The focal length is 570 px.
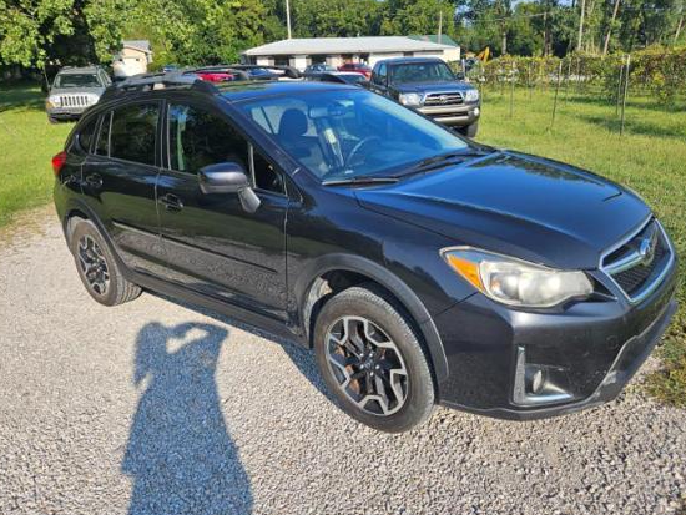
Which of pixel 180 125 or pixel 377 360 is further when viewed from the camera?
pixel 180 125

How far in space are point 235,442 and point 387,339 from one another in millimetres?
970

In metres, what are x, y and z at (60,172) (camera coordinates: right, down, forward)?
(-2.34, -0.70, 4.84)

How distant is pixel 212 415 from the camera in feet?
10.5

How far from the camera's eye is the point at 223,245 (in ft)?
11.1

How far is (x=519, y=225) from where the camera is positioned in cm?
255

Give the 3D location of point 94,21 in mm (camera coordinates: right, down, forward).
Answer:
(-8035, -7625, 18838)

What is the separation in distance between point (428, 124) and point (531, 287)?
2.09 meters

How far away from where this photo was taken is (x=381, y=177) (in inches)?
124

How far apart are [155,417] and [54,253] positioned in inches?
153

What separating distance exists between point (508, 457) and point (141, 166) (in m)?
2.94

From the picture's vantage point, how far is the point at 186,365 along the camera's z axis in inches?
147

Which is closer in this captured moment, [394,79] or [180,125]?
[180,125]

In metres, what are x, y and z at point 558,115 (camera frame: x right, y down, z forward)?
(6.19, -4.09, 16.25)

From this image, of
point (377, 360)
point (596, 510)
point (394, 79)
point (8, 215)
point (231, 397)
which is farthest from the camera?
point (394, 79)

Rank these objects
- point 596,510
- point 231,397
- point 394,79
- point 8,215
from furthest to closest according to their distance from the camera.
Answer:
point 394,79, point 8,215, point 231,397, point 596,510

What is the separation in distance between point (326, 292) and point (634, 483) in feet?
5.57

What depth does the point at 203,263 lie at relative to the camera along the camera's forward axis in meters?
3.60

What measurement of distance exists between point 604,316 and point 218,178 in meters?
1.98

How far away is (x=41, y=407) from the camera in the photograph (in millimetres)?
3456

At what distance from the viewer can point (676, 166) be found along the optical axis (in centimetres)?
831

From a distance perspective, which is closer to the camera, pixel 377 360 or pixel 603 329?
pixel 603 329

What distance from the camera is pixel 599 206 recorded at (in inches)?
112
